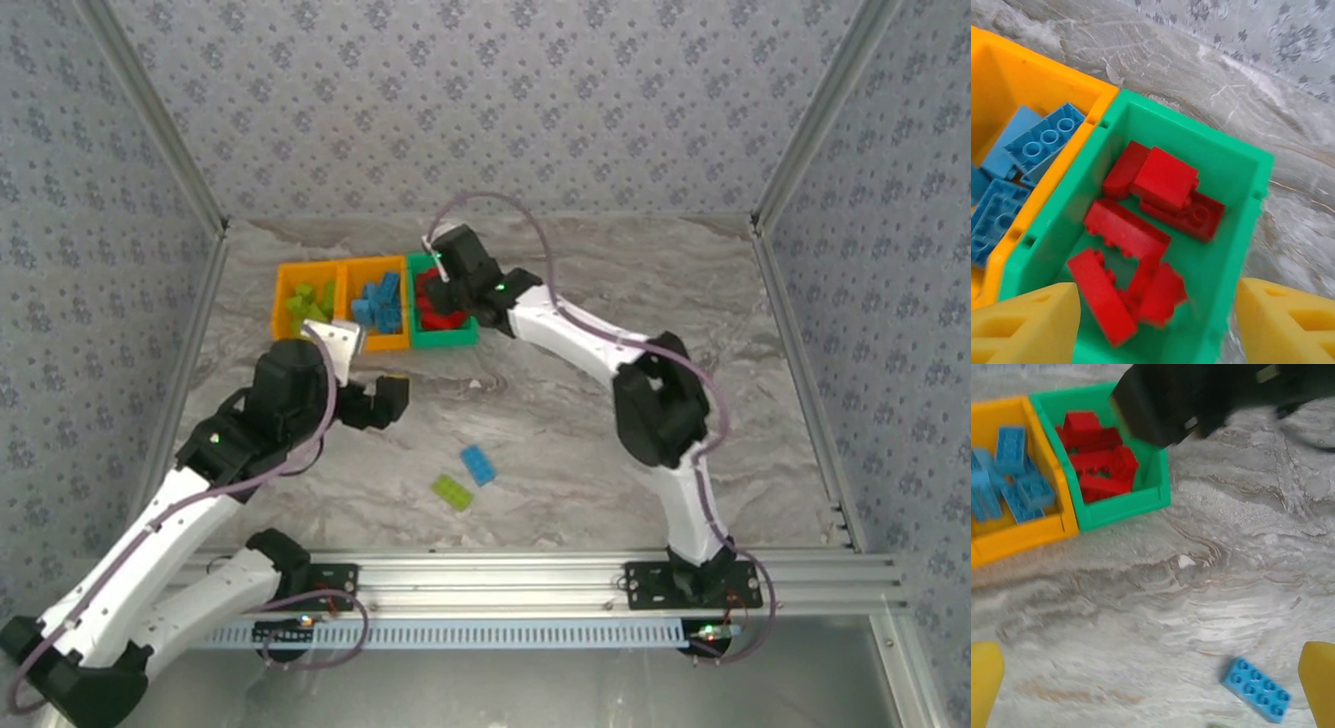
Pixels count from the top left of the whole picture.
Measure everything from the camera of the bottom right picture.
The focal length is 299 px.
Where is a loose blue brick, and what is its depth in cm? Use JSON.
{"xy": [1254, 691], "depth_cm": 29.5}
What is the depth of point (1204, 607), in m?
0.351
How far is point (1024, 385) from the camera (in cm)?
48.6
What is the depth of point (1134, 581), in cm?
35.2
